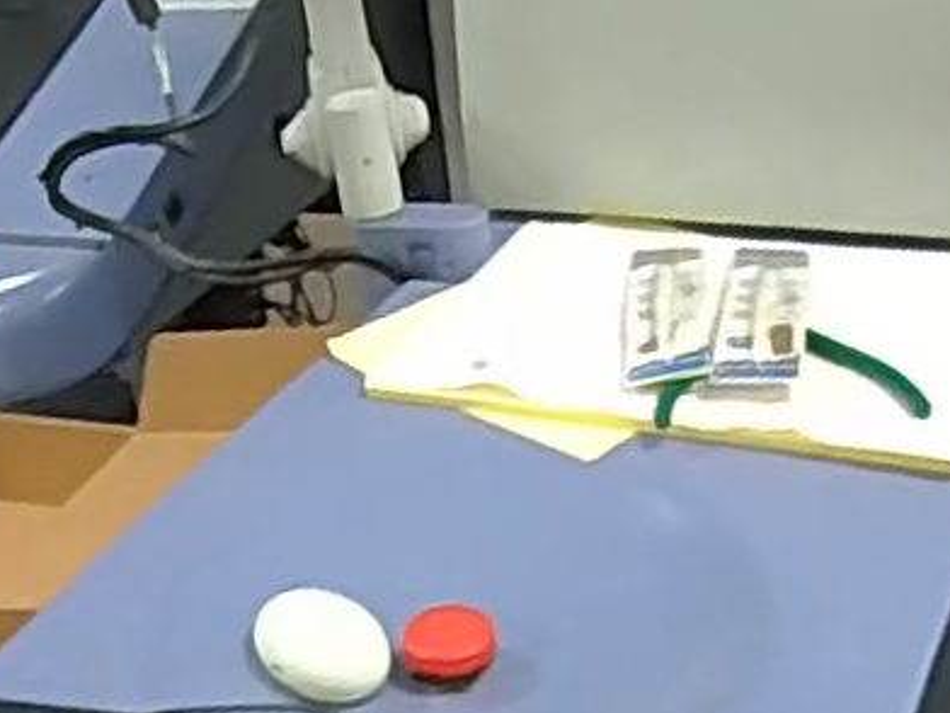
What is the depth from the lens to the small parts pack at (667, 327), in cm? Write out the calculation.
Opposite edges: (662, 245), (662, 388)
True size parallel to the image plane ≈ 8.0 cm
Apparent size = 388 - 245 = 143 px
Focal length ≈ 1590 px
Distance from the camera = focal length · true size / apparent size = 1590 · 8.0 / 143 = 89.0 cm
